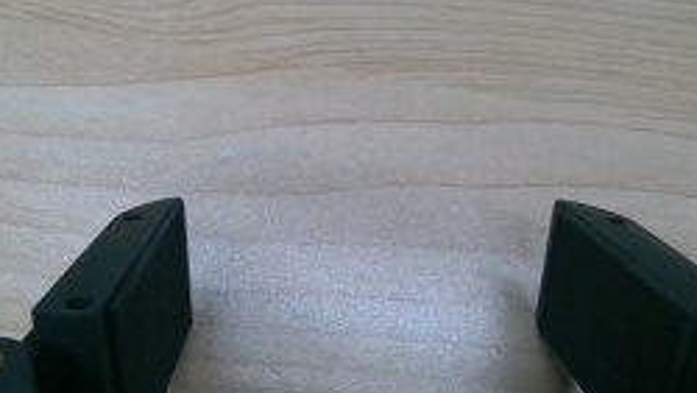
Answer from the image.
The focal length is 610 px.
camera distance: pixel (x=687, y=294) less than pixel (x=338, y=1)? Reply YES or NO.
YES
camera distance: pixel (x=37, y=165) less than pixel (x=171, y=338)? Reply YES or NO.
NO
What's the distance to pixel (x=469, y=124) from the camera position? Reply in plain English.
The depth is 133 millimeters.
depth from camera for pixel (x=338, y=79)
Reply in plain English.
I'd say 137 millimeters.
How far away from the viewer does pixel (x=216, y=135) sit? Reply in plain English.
That's 128 millimeters.
